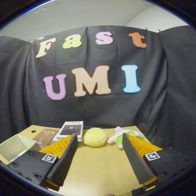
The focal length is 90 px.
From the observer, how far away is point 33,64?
912 mm

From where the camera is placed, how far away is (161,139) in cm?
71.2

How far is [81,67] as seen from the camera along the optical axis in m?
0.877

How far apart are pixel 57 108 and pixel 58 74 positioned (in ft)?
1.460

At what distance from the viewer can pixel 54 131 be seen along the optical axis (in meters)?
0.680

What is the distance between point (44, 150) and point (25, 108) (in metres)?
1.225

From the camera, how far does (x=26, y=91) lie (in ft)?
2.968

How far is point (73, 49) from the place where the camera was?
865 mm

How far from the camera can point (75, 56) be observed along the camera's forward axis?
87.2 centimetres

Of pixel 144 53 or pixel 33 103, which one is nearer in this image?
pixel 144 53

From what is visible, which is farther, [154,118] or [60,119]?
[60,119]

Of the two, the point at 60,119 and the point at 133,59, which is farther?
the point at 60,119

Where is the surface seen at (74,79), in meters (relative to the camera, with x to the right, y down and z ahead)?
(-0.251, -0.226, 0.901)

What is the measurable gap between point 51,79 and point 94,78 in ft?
1.672

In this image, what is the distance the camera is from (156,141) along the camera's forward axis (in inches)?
30.86

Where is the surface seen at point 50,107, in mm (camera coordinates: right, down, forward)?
(-580, 125, 971)

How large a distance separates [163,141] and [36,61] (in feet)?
6.400
